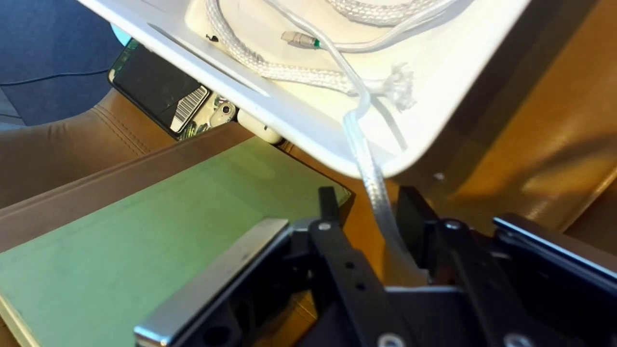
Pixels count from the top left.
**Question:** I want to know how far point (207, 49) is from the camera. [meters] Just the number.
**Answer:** 0.318

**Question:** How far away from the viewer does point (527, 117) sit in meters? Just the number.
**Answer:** 0.256

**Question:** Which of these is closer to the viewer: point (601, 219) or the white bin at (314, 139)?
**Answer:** white bin at (314, 139)

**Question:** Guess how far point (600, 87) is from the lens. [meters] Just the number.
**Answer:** 0.240

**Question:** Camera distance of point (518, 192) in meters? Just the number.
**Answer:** 0.256

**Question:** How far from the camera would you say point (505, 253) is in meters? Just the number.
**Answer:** 0.124

